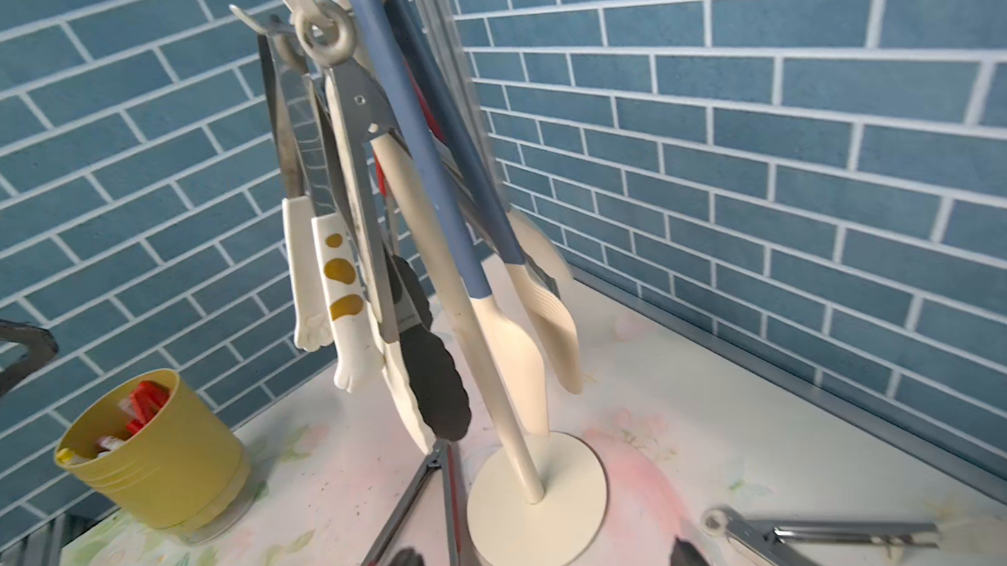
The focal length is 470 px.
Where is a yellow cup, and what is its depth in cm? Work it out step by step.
Location: (176, 473)
Edge pixels: (98, 400), (218, 514)
Apparent size = sqrt((218 - 98)^2 + (514 - 400)^2) = 166 px
Physical size: about 17.5 cm
Depth = focal length * physical size / apparent size = 470 * 17.5 / 166 = 49.5 cm
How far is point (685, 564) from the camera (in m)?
0.08
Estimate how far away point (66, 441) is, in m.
0.47
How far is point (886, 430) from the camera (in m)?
0.45
